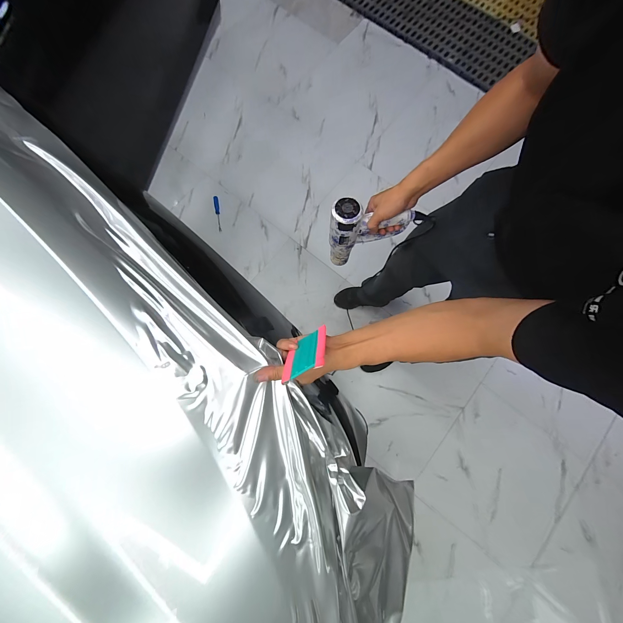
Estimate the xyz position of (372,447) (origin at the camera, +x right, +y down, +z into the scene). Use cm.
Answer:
(28.4, 63.5, 125.2)

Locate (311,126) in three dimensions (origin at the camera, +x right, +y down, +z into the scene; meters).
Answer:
(-0.001, -1.112, 1.608)

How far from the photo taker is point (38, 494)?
4.104 ft

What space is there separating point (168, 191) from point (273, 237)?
56.8 centimetres

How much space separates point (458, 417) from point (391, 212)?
45.03 inches

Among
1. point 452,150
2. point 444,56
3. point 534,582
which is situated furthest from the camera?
point 444,56

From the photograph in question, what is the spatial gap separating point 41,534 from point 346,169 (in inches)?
90.36

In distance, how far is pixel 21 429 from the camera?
1.288 meters

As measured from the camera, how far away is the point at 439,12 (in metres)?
1.859

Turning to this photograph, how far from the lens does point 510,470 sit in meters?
1.257

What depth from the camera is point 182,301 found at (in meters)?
0.439

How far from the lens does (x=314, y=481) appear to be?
0.428m

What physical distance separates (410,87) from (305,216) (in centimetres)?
109.0

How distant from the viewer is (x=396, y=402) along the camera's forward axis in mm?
1282

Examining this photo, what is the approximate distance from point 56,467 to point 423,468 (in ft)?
5.697

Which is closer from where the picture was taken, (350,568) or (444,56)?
(350,568)

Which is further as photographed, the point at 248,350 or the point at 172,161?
the point at 172,161

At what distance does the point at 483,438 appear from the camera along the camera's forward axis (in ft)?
4.195

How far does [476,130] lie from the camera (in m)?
0.432

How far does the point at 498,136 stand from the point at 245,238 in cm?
119.0

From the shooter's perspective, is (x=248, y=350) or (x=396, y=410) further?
(x=396, y=410)

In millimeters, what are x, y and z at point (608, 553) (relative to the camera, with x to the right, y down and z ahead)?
(1322, 1077, 1188)

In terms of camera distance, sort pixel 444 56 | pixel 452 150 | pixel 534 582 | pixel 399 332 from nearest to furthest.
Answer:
pixel 399 332 → pixel 452 150 → pixel 534 582 → pixel 444 56
